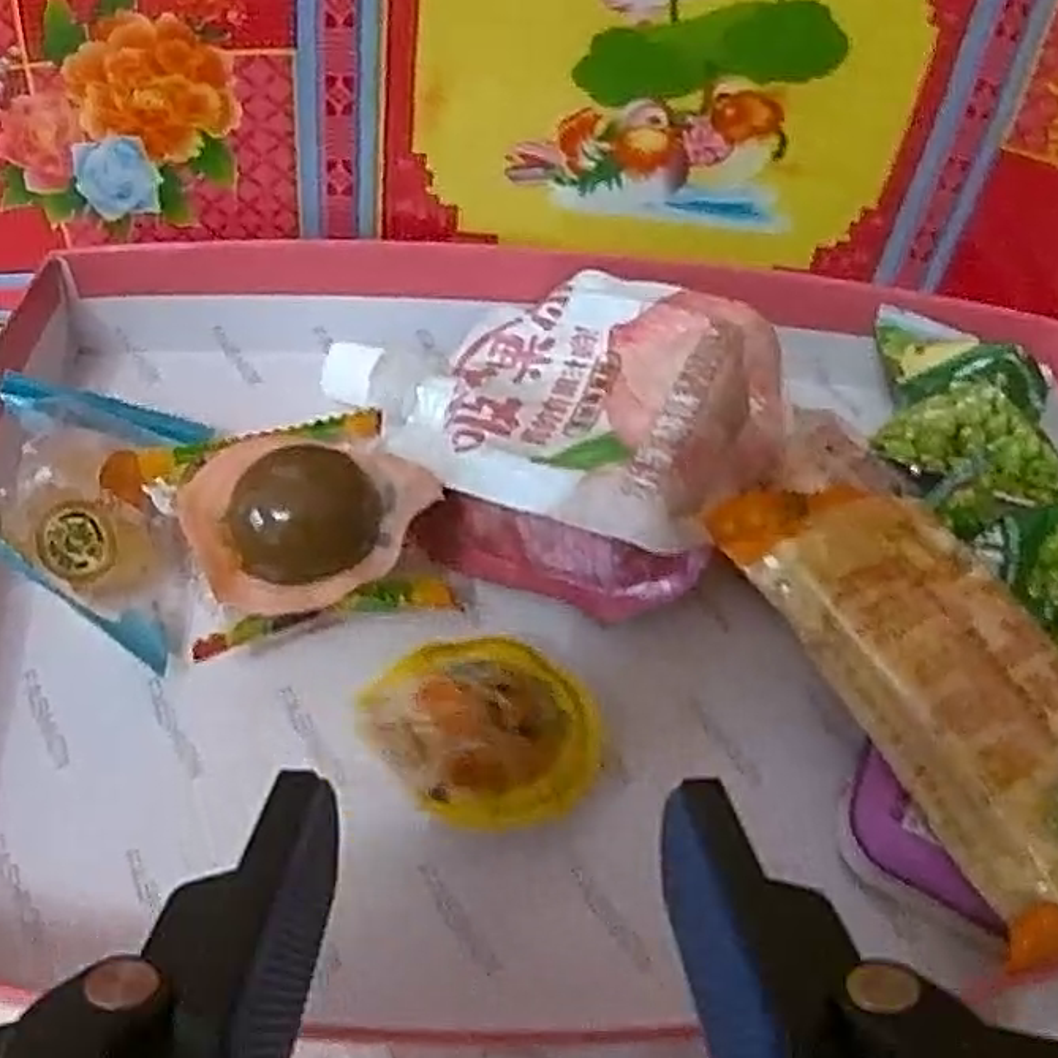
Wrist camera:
<question>If the brown ball sweet at pixel (294,514) and the yellow round sweet at pixel (483,728) swapped places, which way would the brown ball sweet at pixel (294,514) have to move across the image, left or right?</question>
<answer>Right.</answer>
<question>If a banner gradually covered the image from the top down, which of the white pouch at pixel (579,404) or the yellow round sweet at pixel (483,728) would be hidden first?</question>
<answer>The white pouch.</answer>
<question>Of the yellow round sweet at pixel (483,728) and the long orange wafer pack at pixel (960,674), how many sit further right in the photo than the long orange wafer pack at pixel (960,674): one or none?</question>
<answer>None.</answer>
<question>If a divider were set up midway between the long orange wafer pack at pixel (960,674) and the brown ball sweet at pixel (294,514), which compartment would the long orange wafer pack at pixel (960,674) end up in, from the camera's view: left or right?</question>
<answer>Right.</answer>
<question>With y measured upward from the image's bottom edge, is the y of the brown ball sweet at pixel (294,514) less than the y of the yellow round sweet at pixel (483,728)?</question>
<answer>No.</answer>
<question>Counting pixel rows from the top of the image, which of the brown ball sweet at pixel (294,514) or the long orange wafer pack at pixel (960,674) has the lower row index?</question>
<answer>The brown ball sweet.</answer>
